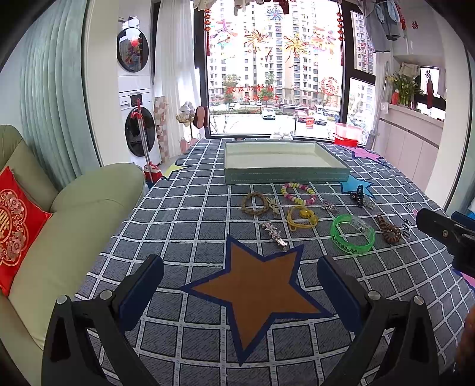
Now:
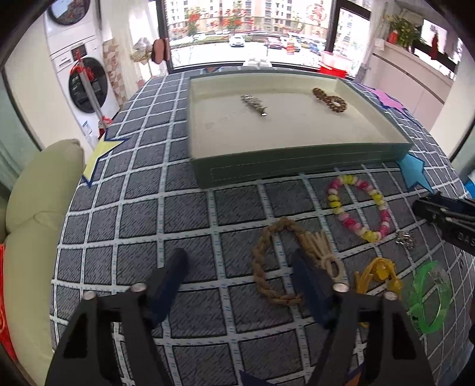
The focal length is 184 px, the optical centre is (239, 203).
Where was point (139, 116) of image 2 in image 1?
[196, 158]
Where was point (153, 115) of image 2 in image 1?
[204, 159]
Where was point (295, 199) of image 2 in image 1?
[265, 189]
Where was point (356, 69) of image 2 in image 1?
[366, 137]
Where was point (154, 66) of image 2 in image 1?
[195, 130]
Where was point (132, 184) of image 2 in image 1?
[194, 181]
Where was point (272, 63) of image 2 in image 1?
[293, 137]
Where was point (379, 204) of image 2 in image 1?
[311, 193]
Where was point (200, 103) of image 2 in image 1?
[230, 156]
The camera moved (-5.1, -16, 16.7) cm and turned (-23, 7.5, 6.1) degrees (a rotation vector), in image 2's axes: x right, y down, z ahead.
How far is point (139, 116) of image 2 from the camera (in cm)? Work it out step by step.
In image 1: (196, 158)
Lens distortion: too large to triangulate
Estimated depth ≈ 23.0 cm
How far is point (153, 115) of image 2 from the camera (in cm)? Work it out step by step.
In image 1: (204, 159)
Lens distortion: too large to triangulate
Estimated depth ≈ 22.8 cm
